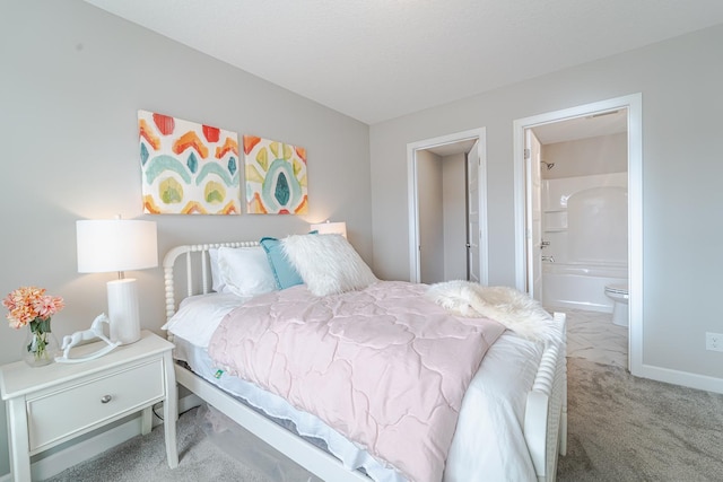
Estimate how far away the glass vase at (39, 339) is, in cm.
129.3
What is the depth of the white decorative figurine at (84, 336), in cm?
138.6
